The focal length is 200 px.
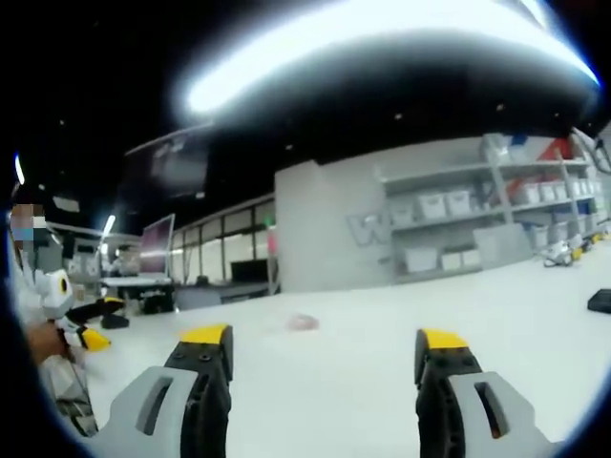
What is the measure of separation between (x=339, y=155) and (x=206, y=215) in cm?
362.8

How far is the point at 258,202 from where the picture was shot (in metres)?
4.09

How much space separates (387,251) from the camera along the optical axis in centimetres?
269.3

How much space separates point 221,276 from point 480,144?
18.370 ft

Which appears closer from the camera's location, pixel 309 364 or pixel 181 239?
pixel 309 364

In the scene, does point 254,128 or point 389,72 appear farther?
point 254,128

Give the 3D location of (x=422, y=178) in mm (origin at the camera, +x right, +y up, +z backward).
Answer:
(1244, 698, -2153)

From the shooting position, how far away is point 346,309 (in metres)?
0.64

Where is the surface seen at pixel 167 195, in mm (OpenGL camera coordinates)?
(-604, 166, -629)

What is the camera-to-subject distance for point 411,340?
291mm

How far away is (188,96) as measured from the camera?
154.9 cm

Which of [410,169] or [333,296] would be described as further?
[410,169]

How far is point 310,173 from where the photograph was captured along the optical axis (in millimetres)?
3146

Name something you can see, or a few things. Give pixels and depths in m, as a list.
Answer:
- bag (304,323): 0.450 m

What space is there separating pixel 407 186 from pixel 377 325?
234.5cm

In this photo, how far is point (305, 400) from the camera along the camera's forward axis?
0.534 ft

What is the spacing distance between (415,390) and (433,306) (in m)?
0.40

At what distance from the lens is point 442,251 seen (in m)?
2.41
